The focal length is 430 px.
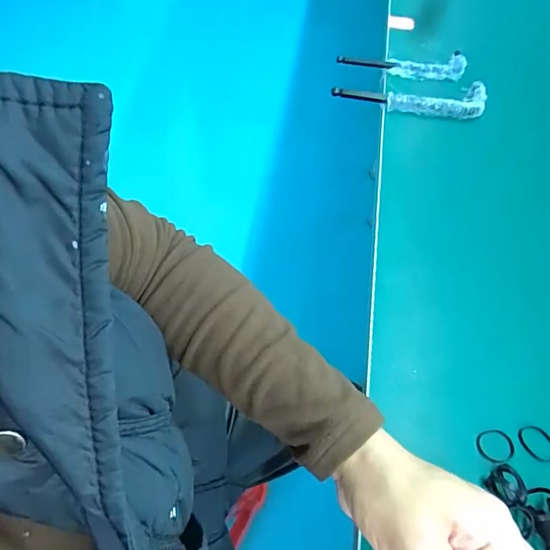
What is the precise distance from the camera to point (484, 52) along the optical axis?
2.203ft

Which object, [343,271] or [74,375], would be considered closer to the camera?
[74,375]

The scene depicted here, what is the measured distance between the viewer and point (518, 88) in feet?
2.220

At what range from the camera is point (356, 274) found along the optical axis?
32.62 inches

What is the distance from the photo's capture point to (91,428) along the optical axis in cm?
11.5

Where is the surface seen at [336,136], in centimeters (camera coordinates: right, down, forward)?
(9.9, -22.2, 68.9)

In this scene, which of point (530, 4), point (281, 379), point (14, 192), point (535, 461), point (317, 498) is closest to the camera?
point (14, 192)

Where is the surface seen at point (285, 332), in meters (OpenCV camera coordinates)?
(0.007, 0.038, 0.284)

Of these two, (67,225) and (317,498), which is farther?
(317,498)

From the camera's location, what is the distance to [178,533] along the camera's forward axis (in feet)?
0.764

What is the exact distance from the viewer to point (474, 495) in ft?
0.723

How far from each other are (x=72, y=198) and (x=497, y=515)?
0.783ft

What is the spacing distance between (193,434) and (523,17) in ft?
2.439

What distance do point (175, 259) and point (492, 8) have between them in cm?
66.2

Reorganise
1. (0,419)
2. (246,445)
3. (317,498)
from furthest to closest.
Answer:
(317,498)
(246,445)
(0,419)

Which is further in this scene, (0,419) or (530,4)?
(530,4)

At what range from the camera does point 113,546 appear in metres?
0.150

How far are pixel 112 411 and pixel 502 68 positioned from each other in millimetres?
770

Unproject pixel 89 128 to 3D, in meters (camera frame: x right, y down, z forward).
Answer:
(-0.045, -0.036, 0.105)

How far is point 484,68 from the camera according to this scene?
67.3cm

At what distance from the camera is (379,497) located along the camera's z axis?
0.221 meters

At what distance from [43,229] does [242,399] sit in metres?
0.204

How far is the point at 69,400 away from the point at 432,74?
1.832ft
